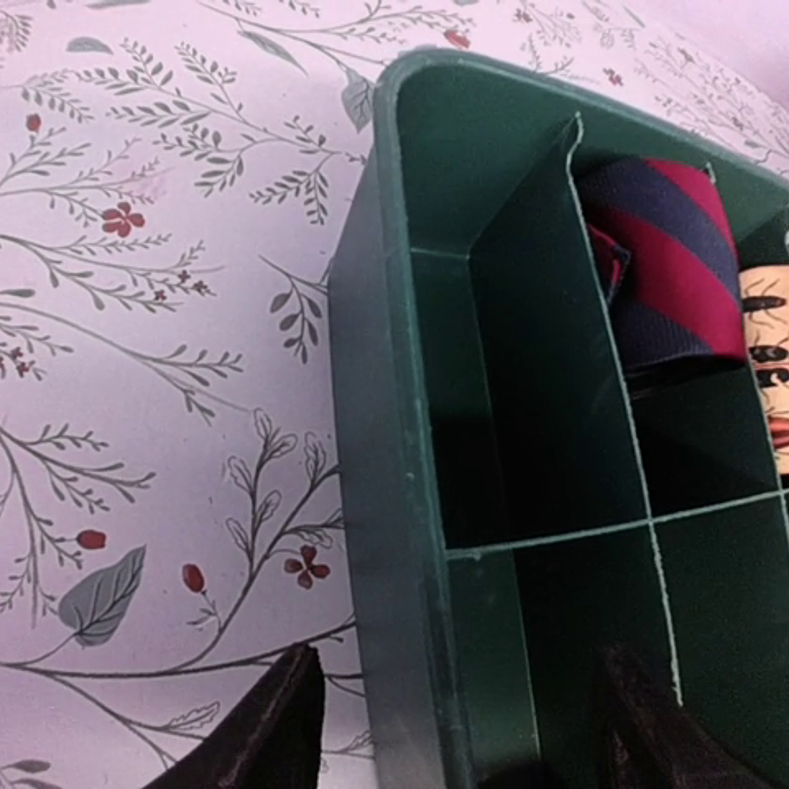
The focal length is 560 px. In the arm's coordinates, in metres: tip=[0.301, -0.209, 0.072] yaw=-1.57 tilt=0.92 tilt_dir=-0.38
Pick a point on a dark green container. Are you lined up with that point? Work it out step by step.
Dark green container: at (536, 518)
Spot straight below the gripper: (398, 654)
Error right in the image ≈ 0.047 m
Error up in the image ≈ 0.037 m
Image right, in the arm's axes = (cos(yaw), sin(yaw)) = (cos(-1.57), sin(-1.57)) = (0.001, -1.000)
Image up, in the arm's axes = (-sin(yaw), cos(yaw)) = (1.000, 0.001)
Move = error right × image right + error up × image up = 0.047 × (0.001, -1.000) + 0.037 × (1.000, 0.001) = (0.037, -0.047) m
New position = tip + move = (0.301, -0.209) + (0.037, -0.047) = (0.338, -0.256) m
Length of the move = √(0.037² + (-0.047)²) = 0.060 m
Lined up (within 0.02 m)? 0.060 ≥ 0.02, so no
